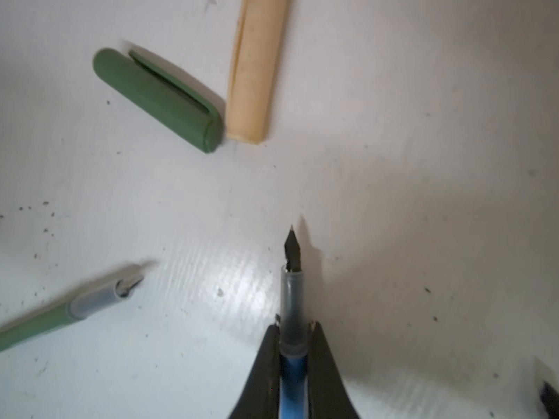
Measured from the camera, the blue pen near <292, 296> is 0.091 m away.
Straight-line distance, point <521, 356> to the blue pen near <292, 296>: 0.083 m.
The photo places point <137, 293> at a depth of 0.117 m.
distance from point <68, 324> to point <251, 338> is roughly 0.090 m
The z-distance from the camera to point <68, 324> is 0.120 m.
